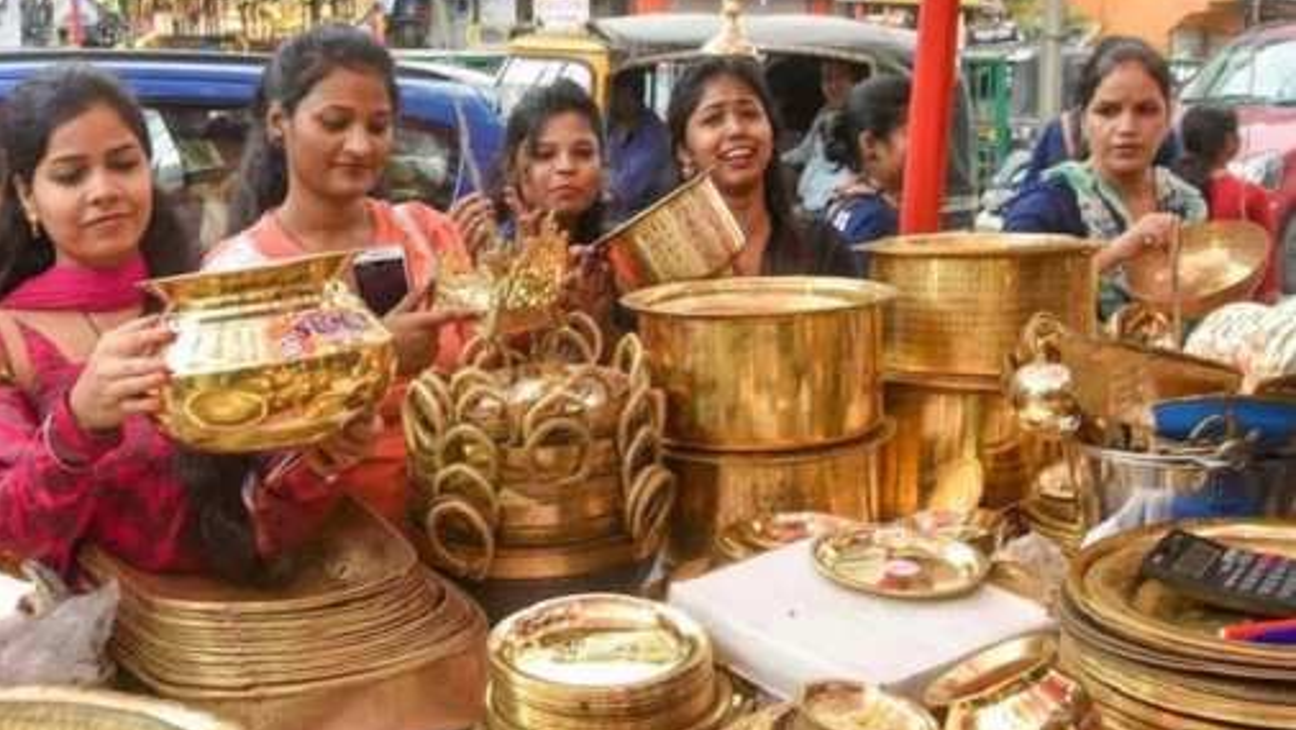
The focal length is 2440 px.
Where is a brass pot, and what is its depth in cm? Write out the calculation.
Position in the image: (764, 359)
Opposite edges: (644, 352), (877, 365)
Apparent size = sqrt((877 - 644)^2 + (365 - 352)^2) = 233 px
True size: about 26.6 cm
Depth = focal length * true size / apparent size = 2440 * 26.6 / 233 = 278.6 cm
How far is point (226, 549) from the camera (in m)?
2.661
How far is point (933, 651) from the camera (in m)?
2.335
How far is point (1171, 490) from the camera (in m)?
2.563
